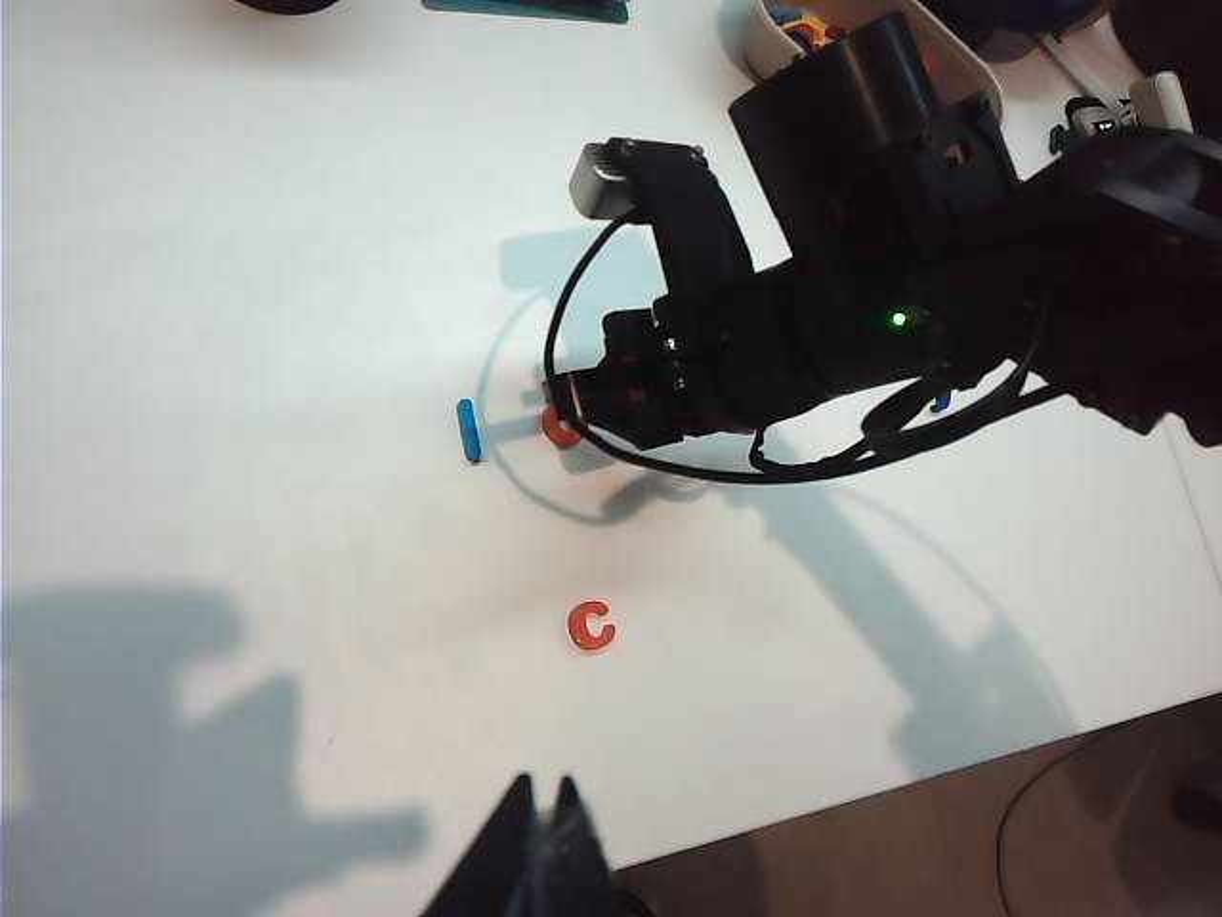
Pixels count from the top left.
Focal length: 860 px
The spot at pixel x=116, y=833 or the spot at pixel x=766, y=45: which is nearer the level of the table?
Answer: the spot at pixel x=116, y=833
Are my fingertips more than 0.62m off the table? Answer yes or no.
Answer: no
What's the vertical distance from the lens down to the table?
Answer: 0.420m
